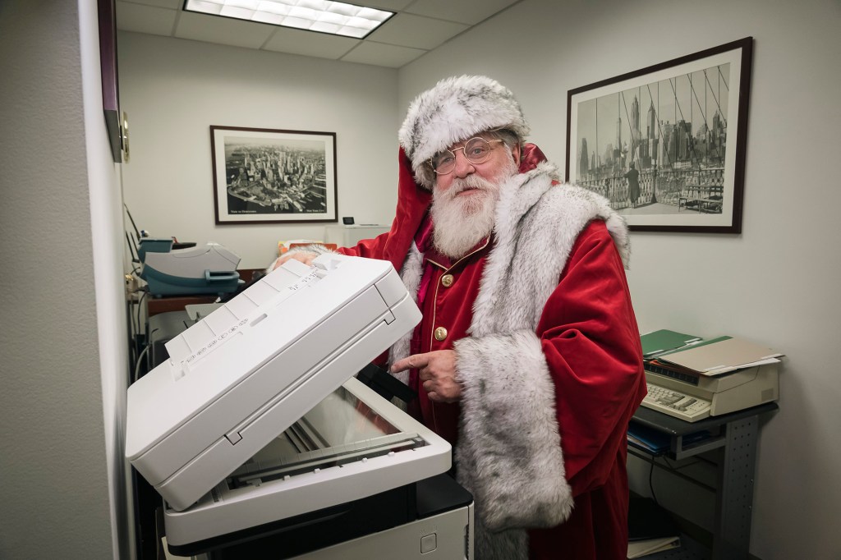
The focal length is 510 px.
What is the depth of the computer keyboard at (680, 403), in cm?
172.1
